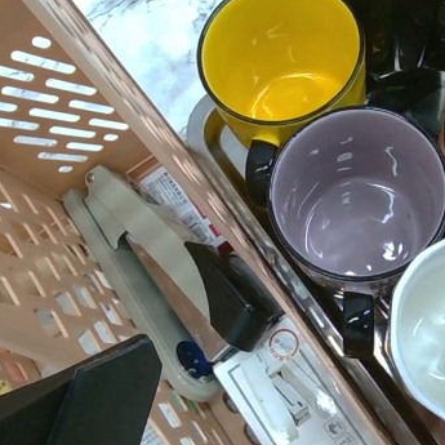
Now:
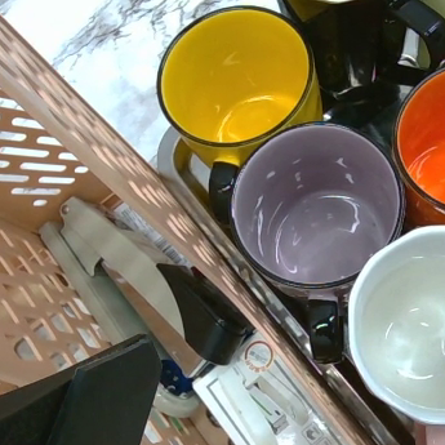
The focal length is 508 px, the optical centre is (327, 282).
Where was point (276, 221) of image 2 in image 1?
[308, 205]
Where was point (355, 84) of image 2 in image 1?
[398, 68]
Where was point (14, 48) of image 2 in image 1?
[62, 4]
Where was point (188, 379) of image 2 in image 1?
[209, 363]
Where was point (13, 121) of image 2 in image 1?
[47, 82]
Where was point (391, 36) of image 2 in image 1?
[442, 21]
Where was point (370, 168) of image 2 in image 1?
[415, 158]
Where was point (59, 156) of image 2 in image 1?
[90, 122]
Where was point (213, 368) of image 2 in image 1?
[235, 353]
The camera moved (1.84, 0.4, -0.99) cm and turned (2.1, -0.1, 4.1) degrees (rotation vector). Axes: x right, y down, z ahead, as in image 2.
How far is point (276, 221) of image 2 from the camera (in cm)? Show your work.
Same point in image 1: (308, 205)
Lens distortion: small
With the camera's turn undone = (308, 205) rotated by (-2.1, 0.1, -4.1) degrees = (304, 225)
Parallax in x = 304 - 276 = 28 px
Pixels from centre = 304 - 327 = -23 px
Depth = (focal length × move right - pixels from centre × move ahead) / parallax = (508 × 1.84 - (-23) × (-0.99)) / 28 = (934.72 - 22.77) / 28 = 911.95 / 28 = 32.6 cm
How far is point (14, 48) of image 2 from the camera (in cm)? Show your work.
Same point in image 1: (62, 4)
Lens distortion: small
With the camera's turn undone = (62, 4) rotated by (-2.1, 0.1, -4.1) degrees = (50, 47)
Parallax in x = 50 - 14 = 36 px
Pixels from centre = 50 - 327 = -277 px
Depth = (focal length × move right - pixels from centre × move ahead) / parallax = (508 × 1.84 - (-277) × (-0.99)) / 36 = (934.72 - 274.23) / 36 = 660.49 / 36 = 18.3 cm
